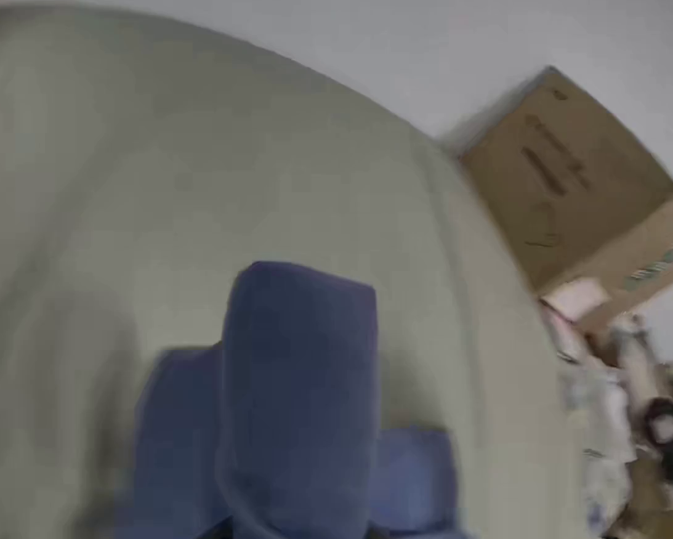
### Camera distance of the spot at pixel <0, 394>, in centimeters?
It's 12.4 centimeters away.

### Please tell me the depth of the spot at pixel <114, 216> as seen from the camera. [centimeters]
About 24.7 centimeters.

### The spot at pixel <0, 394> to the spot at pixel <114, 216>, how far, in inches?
6.5 inches

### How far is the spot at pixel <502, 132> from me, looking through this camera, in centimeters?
About 107.3 centimeters from the camera.

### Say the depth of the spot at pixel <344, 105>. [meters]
Roughly 0.787 meters.

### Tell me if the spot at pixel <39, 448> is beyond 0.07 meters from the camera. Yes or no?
Yes.

